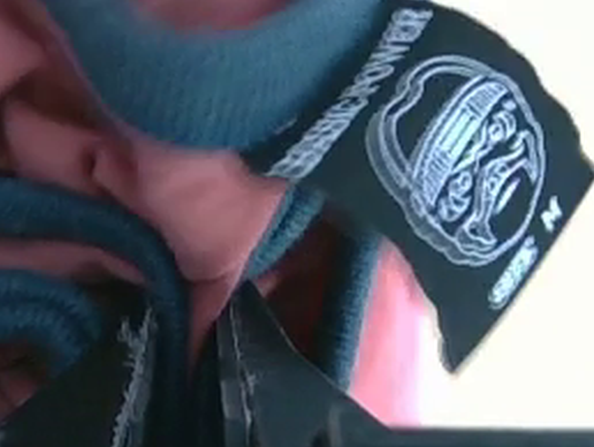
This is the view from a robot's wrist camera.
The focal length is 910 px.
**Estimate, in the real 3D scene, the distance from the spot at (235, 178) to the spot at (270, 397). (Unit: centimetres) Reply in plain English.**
3.5 centimeters

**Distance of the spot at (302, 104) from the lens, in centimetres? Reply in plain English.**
About 12.2 centimeters from the camera.

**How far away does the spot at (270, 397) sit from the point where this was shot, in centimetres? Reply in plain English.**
About 9.3 centimeters from the camera.

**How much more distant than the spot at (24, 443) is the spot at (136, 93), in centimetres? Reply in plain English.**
It's 3.1 centimeters deeper.

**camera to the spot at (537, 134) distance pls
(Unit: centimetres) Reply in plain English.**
Its depth is about 13.1 centimeters.

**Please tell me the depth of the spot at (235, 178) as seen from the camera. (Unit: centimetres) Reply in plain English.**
It's 11.9 centimeters away.

